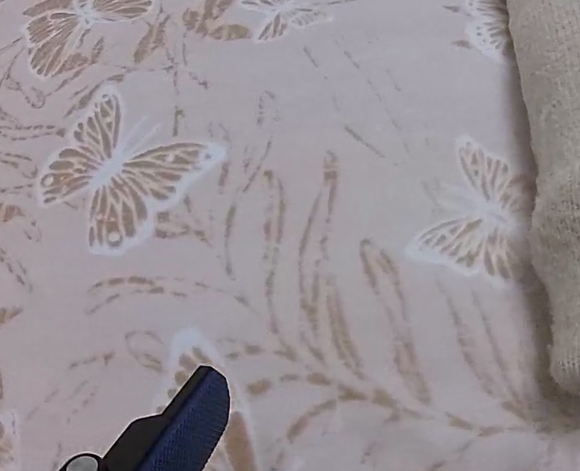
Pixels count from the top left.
What is the depth value of the spot at (81, 329)? Give it in millimeters. Digits only.

200

Is the spot at (98, 236) farther from the camera than the spot at (317, 46)?

no

How much distance lies between the spot at (317, 46) and the bed at (177, 115), point to point? Give it in millimeters. Digits only.

89

